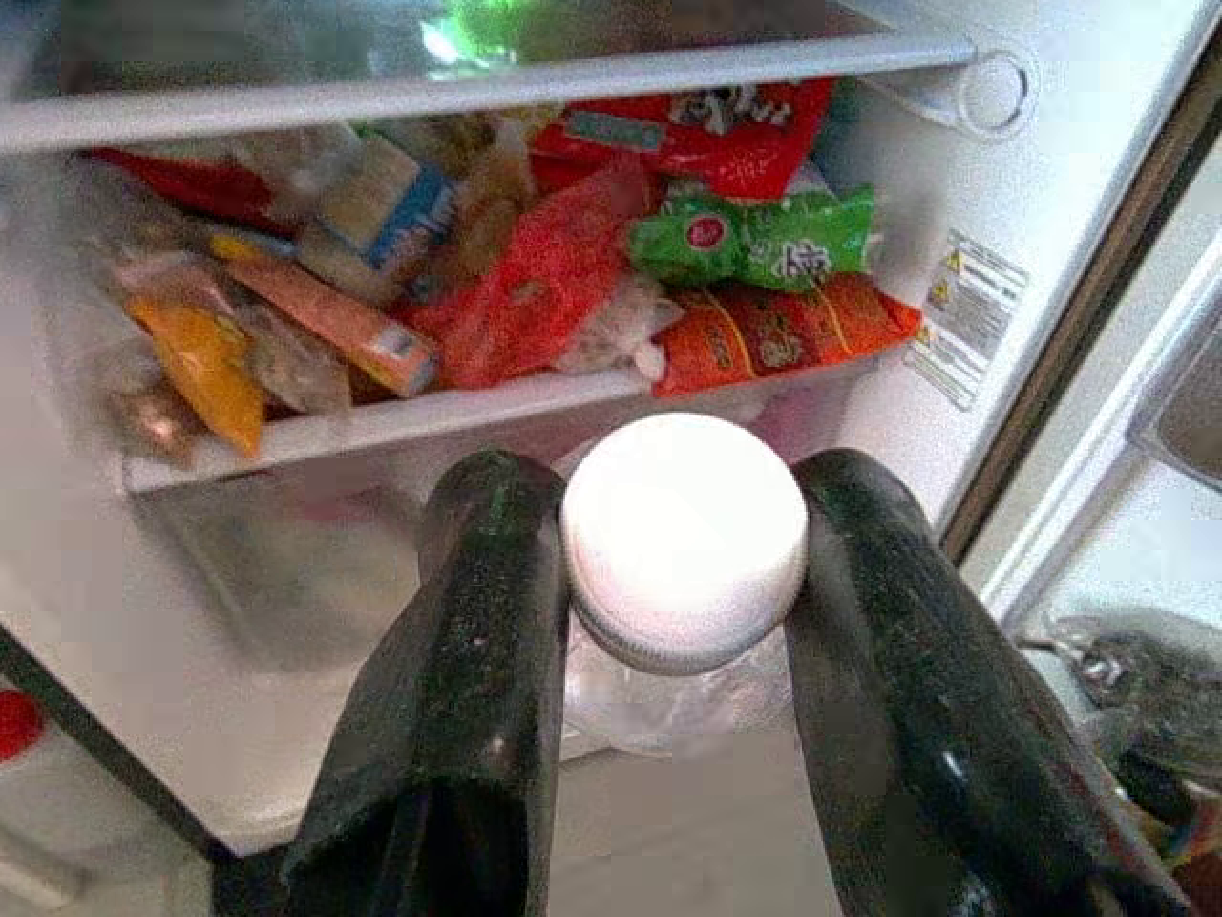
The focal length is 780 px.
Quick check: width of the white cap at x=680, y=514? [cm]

To grasp the white cap at x=680, y=514, the gripper must open about 2.7 cm.

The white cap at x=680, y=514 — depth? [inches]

From the viewpoint of this photo, the white cap at x=680, y=514 is 3.3 in away.

